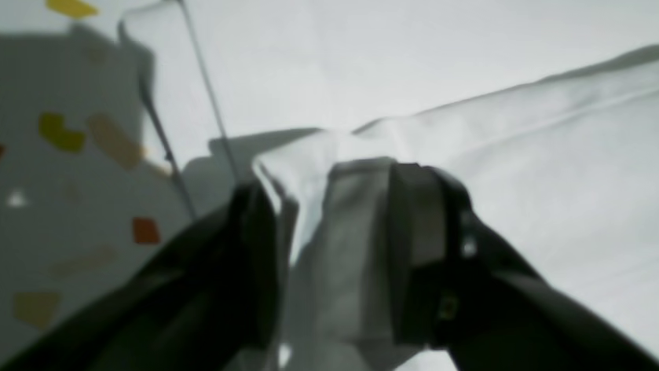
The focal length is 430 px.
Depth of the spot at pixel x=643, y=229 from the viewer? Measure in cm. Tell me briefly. 15.1 cm or so.
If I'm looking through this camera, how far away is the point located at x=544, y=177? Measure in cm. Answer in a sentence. It's about 14.5 cm away.
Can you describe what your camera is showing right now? Dark gripper fingers are close to a folded piece of white fabric, with a pale surface dotted with orange, yellow and tan flecks off to the left.
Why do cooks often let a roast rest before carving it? Resting helps the meat keep more of its juices when it's cut.
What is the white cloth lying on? A speckled surface
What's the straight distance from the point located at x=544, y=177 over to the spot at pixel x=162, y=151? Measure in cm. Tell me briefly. Just about 12.4 cm.
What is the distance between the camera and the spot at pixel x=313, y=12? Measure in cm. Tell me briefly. Roughly 13.6 cm.
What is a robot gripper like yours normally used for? It's used for grasping, holding and moving objects.
